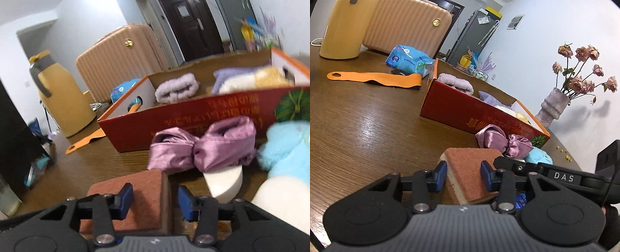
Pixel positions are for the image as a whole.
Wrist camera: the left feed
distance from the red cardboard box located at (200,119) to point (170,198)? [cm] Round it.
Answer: approx. 10 cm
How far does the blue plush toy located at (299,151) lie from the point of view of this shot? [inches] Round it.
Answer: approx. 4 in
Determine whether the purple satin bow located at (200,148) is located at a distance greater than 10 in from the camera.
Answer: no
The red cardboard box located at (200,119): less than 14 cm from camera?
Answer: no
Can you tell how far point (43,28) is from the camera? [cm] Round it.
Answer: approx. 277 cm
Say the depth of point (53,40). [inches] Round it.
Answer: approx. 114 in
